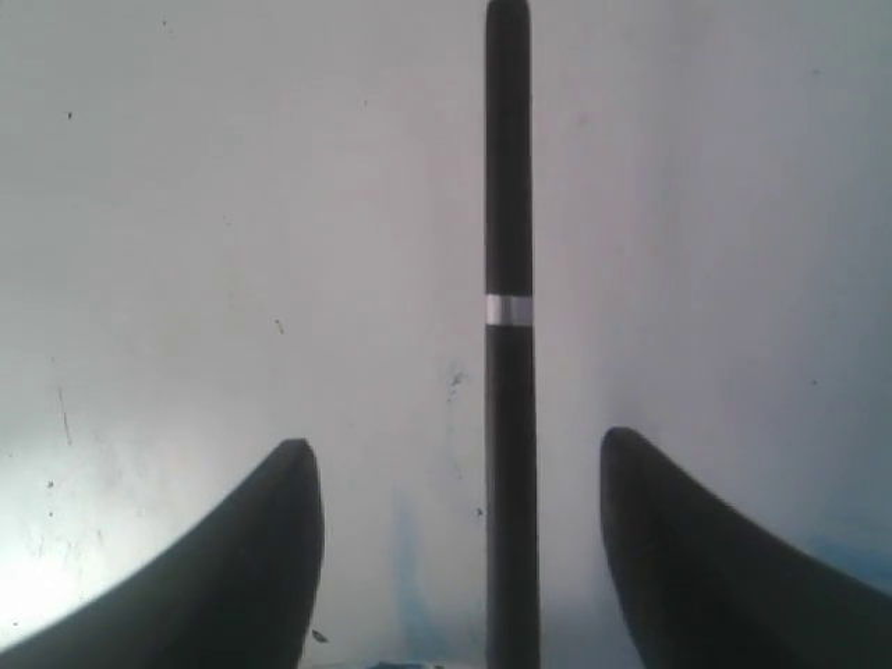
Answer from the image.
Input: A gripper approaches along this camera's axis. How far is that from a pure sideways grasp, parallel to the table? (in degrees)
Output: about 55 deg
